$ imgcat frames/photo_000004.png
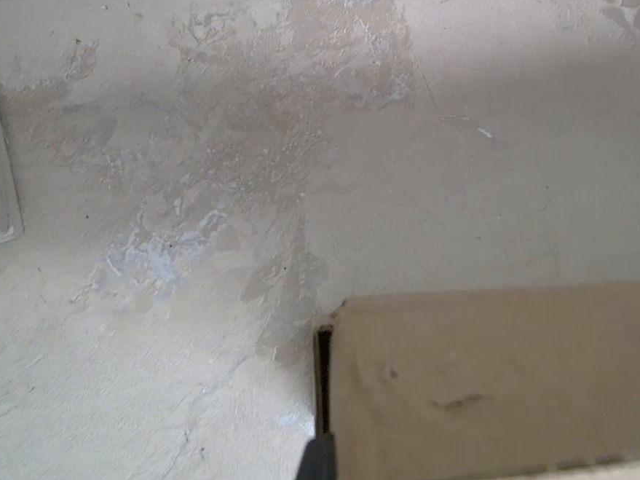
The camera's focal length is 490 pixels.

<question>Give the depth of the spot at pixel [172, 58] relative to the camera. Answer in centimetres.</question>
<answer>around 28.3 centimetres</answer>
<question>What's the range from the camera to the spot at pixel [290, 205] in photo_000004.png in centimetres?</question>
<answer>around 27.8 centimetres</answer>
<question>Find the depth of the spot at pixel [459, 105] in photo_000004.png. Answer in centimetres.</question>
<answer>around 28.7 centimetres</answer>
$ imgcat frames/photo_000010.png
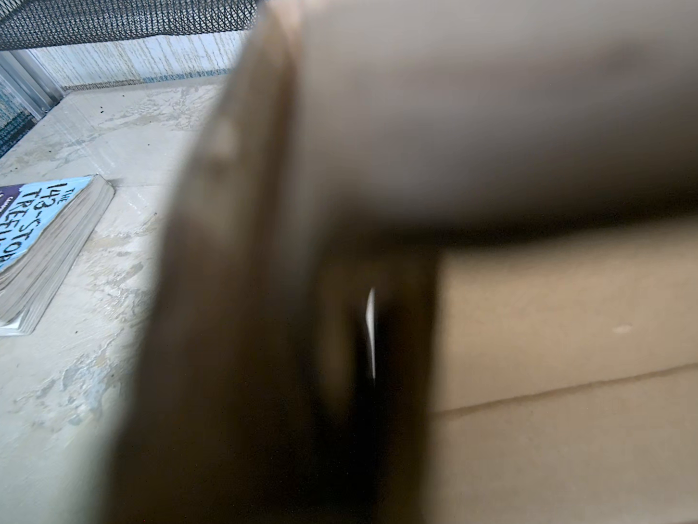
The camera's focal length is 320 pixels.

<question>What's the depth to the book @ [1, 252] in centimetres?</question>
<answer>around 23.6 centimetres</answer>
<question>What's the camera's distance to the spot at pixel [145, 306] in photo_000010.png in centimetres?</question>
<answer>around 22.5 centimetres</answer>
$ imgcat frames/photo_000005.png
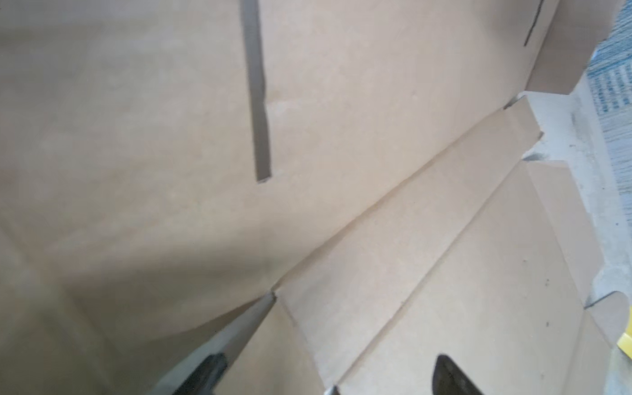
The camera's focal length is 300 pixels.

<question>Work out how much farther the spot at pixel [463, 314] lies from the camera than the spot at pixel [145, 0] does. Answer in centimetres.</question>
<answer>around 11.6 centimetres</answer>
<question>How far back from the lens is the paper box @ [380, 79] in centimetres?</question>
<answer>around 12.6 centimetres</answer>
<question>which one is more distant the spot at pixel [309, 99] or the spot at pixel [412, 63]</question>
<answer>the spot at pixel [412, 63]</answer>
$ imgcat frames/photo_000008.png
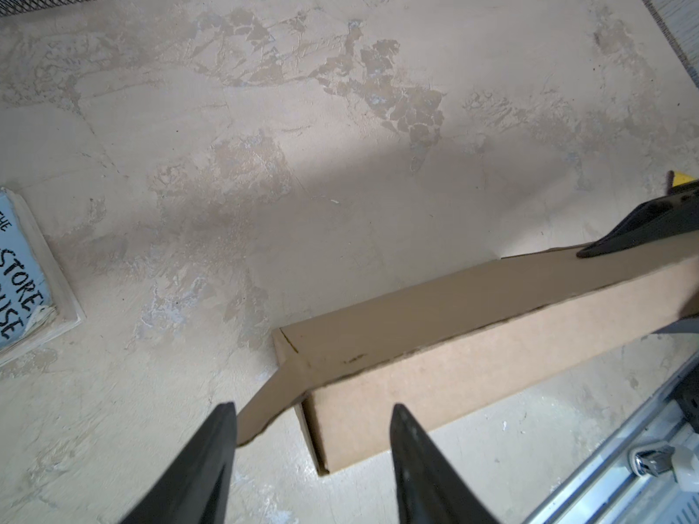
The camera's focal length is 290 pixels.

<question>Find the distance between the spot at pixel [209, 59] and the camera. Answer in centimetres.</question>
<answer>around 31.0 centimetres</answer>
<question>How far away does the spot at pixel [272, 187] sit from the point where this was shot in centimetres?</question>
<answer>around 31.1 centimetres</answer>
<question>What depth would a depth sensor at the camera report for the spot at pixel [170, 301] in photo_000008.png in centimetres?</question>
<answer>around 26.5 centimetres</answer>
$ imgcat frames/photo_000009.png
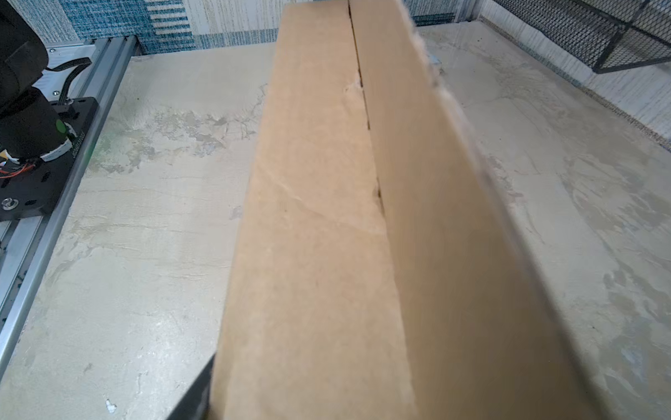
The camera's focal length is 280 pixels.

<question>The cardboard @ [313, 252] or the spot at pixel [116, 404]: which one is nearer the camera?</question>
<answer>the cardboard @ [313, 252]</answer>
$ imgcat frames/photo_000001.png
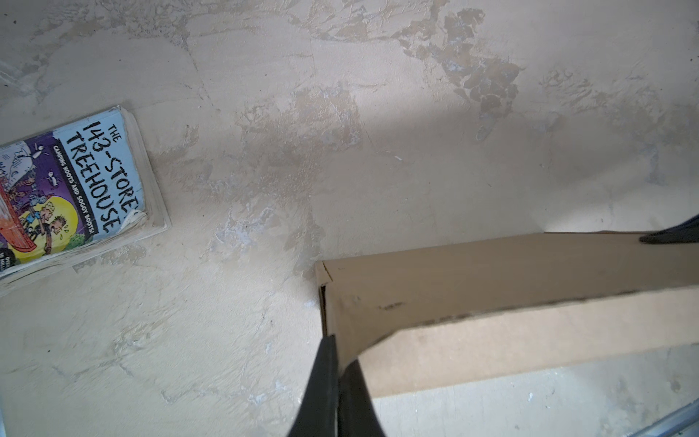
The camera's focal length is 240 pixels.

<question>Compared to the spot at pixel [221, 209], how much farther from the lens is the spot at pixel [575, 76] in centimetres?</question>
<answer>around 5.8 centimetres</answer>
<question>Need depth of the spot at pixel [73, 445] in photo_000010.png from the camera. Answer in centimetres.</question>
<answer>around 18.1 centimetres</answer>
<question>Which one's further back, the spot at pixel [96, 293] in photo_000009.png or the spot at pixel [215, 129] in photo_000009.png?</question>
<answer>the spot at pixel [215, 129] in photo_000009.png</answer>
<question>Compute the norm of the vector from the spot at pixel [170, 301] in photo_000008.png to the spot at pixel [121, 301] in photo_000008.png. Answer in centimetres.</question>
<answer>around 4.3 centimetres</answer>
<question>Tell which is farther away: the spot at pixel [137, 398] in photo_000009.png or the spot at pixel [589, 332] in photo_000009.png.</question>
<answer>the spot at pixel [589, 332] in photo_000009.png</answer>
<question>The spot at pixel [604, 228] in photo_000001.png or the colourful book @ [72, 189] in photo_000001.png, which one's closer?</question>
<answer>the colourful book @ [72, 189] in photo_000001.png</answer>
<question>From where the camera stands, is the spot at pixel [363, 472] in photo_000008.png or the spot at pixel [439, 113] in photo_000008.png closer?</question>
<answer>the spot at pixel [363, 472] in photo_000008.png</answer>
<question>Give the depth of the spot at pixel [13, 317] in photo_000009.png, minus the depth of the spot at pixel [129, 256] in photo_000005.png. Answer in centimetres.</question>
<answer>13.1 centimetres</answer>
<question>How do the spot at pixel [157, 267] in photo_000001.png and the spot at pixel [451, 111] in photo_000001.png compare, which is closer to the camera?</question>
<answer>the spot at pixel [157, 267] in photo_000001.png</answer>
